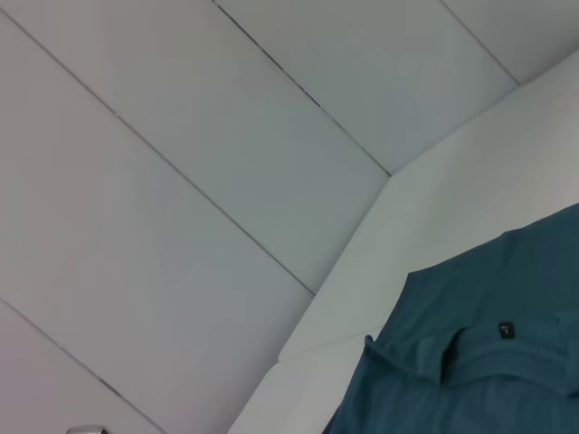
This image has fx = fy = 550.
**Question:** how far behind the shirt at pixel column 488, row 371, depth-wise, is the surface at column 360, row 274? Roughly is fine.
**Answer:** My estimate is 21 in.

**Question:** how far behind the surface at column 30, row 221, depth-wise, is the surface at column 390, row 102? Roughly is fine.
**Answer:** My estimate is 10 in.

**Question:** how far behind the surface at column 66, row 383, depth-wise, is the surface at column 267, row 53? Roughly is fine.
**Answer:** My estimate is 16 in.

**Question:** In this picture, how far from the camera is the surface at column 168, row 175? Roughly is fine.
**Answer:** 45 in.

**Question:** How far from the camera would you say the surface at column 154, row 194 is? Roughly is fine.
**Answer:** Roughly 44 in.

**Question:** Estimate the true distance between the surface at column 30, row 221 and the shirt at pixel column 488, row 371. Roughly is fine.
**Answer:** That's roughly 33 in.

